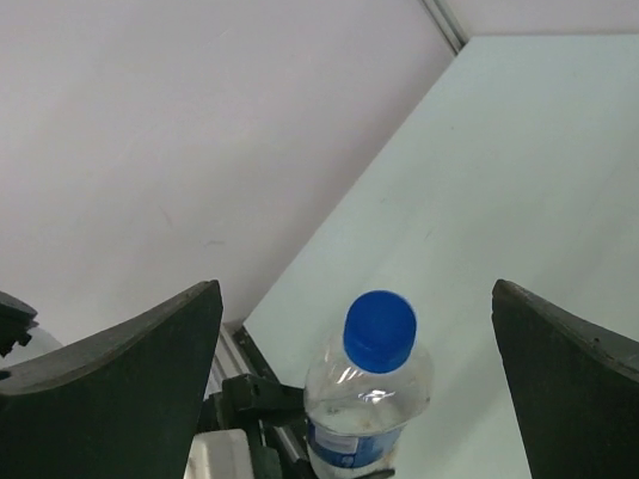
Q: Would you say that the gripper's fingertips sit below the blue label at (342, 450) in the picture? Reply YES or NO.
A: NO.
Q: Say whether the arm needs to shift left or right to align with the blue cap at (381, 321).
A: Right.
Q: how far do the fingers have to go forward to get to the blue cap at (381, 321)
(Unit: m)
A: 0.015 meters.
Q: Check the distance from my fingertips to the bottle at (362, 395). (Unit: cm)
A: 10.3 centimeters.
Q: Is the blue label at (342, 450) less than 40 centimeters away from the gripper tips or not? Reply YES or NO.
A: YES.
